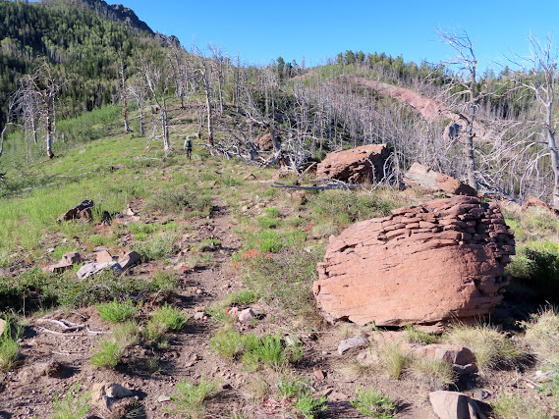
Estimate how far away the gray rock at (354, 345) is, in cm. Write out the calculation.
Endpoints: (337, 350), (366, 338)
Physical span ≈ 37.2 cm
Span in pixels = sqrt((366 - 337)^2 + (350 - 338)^2) = 31 px
Focal length ≈ 320 px
Depth = focal length * physical span / span in pixels = 320 * 37.2 / 31 = 384.0 cm
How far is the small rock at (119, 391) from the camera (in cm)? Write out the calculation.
Endpoints: (105, 388), (134, 395)
Physical span ≈ 27.6 cm
Span in pixels = sqrt((134 - 105)^2 + (395 - 388)^2) = 30 px
Depth = focal length * physical span / span in pixels = 320 * 27.6 / 30 = 294.4 cm
